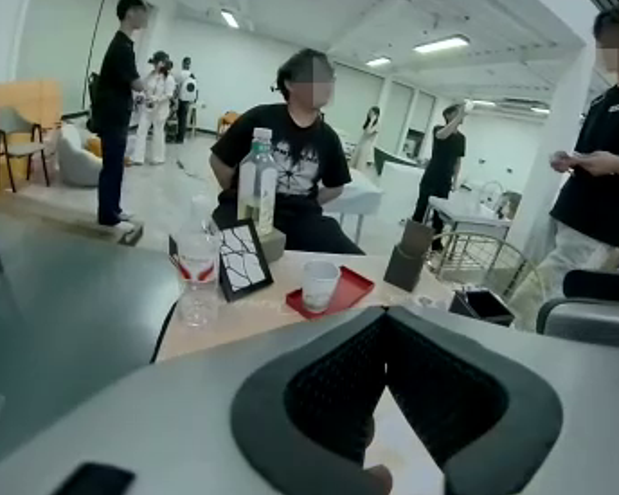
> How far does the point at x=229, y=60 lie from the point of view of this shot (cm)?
Around 453.4cm.
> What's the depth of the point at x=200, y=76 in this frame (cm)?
The point at x=200, y=76 sits about 466.0cm away.
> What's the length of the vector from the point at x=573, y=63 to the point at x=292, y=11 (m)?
The distance is about 4.351m.
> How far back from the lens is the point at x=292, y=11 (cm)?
Roughly 358.9cm from the viewpoint.
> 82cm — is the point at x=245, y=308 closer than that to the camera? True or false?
true
